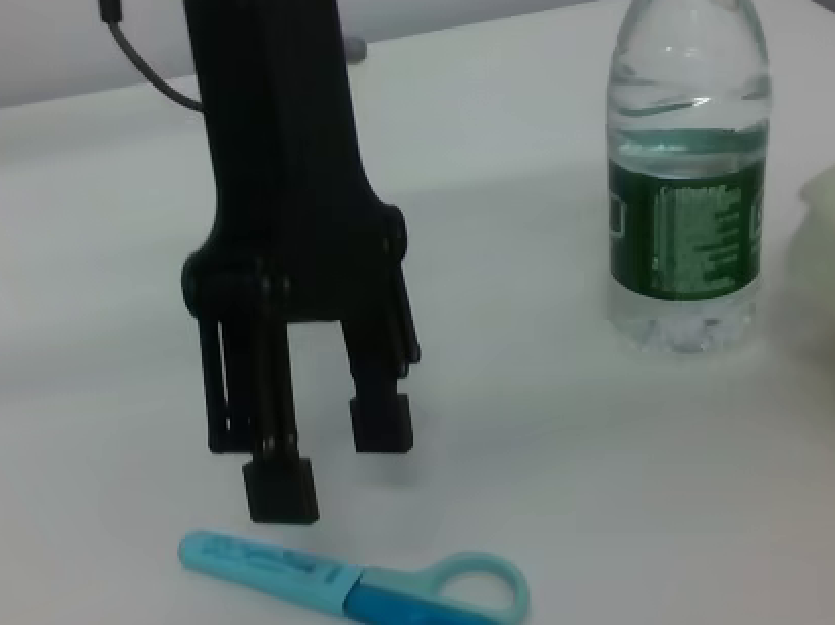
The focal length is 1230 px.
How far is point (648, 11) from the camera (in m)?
0.45
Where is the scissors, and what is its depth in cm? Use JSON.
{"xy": [363, 585], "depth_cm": 40.7}
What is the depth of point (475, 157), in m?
0.69
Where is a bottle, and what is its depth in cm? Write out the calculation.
Position in the image: (685, 123)
Endpoints: (607, 117), (768, 117)
Apparent size = 768 - 607 = 161 px
Real size ≈ 5.9 cm
Depth = focal length · real size / apparent size = 1230 · 5.9 / 161 = 45.1 cm
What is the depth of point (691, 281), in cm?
48.0
